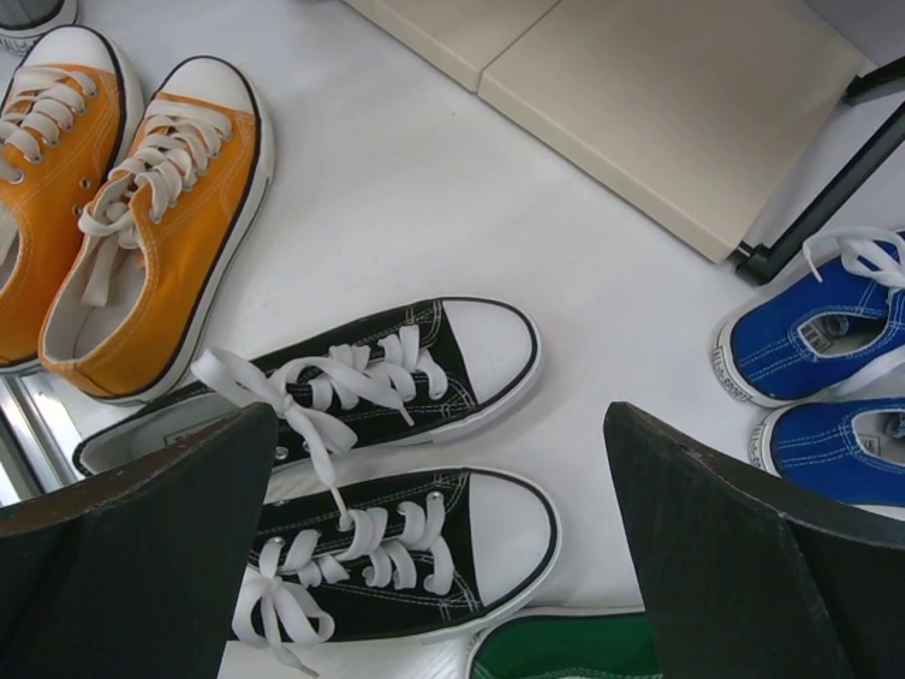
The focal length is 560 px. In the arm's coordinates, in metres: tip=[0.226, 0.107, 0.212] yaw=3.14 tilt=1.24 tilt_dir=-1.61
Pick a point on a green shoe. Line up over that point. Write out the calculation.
Green shoe: at (545, 642)
Going straight down, the gripper lands at: (406, 489)
Error right in the image ~ 0.072 m
Error up in the image ~ -0.076 m
Image right, in the arm's axes = (cos(yaw), sin(yaw)) = (cos(3.14), sin(3.14)) = (-1.000, 0.002)
Image up, in the arm's axes = (-sin(yaw), cos(yaw)) = (-0.002, -1.000)
Move = error right * image right + error up * image up = 0.072 * (-1.000, 0.002) + (-0.076) * (-0.002, -1.000) = (-0.072, 0.076) m
Target = tip + move = (0.226, 0.107) + (-0.072, 0.076) = (0.154, 0.183) m
Length of the move = sqrt((-0.072)**2 + 0.076**2) = 0.105 m
Already lined up (within 0.02 m)? 0.105 >= 0.02, so no
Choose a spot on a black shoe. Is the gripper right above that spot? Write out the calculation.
Black shoe: at (434, 552)
Going straight down, the gripper lands at: (406, 489)
Error right in the image ~ 0.014 m
Error up in the image ~ -0.033 m
Image right, in the arm's axes = (cos(yaw), sin(yaw)) = (cos(3.14), sin(3.14)) = (-1.000, 0.002)
Image up, in the arm's axes = (-sin(yaw), cos(yaw)) = (-0.002, -1.000)
Move = error right * image right + error up * image up = 0.014 * (-1.000, 0.002) + (-0.033) * (-0.002, -1.000) = (-0.014, 0.033) m
Target = tip + move = (0.226, 0.107) + (-0.014, 0.033) = (0.212, 0.140) m
Length of the move = sqrt((-0.014)**2 + 0.033**2) = 0.036 m
Lined up (within 0.02 m)? 0.036 >= 0.02, so no
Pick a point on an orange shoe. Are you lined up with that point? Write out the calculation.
Orange shoe: at (164, 225)
Going straight down, the gripper lands at: (406, 489)
Error right in the image ~ -0.145 m
Error up in the image ~ 0.143 m
Image right, in the arm's axes = (cos(yaw), sin(yaw)) = (cos(3.14), sin(3.14)) = (-1.000, 0.002)
Image up, in the arm's axes = (-sin(yaw), cos(yaw)) = (-0.002, -1.000)
Move = error right * image right + error up * image up = -0.145 * (-1.000, 0.002) + 0.143 * (-0.002, -1.000) = (0.145, -0.143) m
Target = tip + move = (0.226, 0.107) + (0.145, -0.143) = (0.371, -0.036) m
Length of the move = sqrt(0.145**2 + (-0.143)**2) = 0.204 m
Lined up (within 0.02 m)? 0.204 >= 0.02, so no
